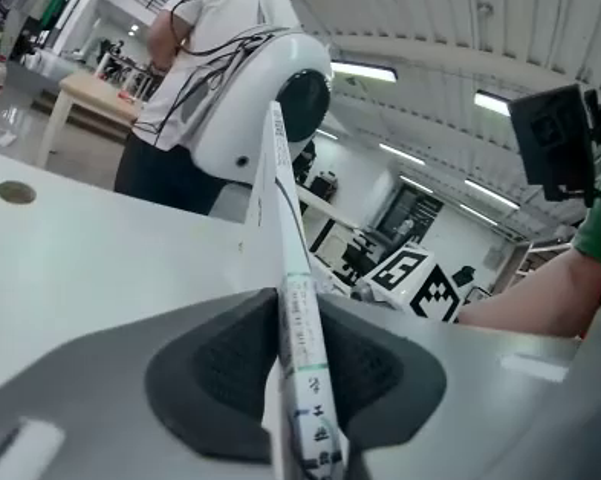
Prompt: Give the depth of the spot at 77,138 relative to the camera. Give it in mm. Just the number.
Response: 1647

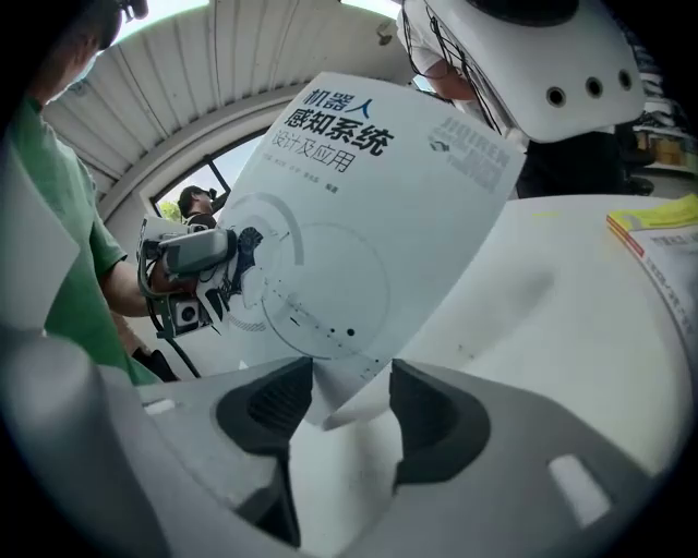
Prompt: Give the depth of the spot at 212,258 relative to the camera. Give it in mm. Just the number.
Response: 102

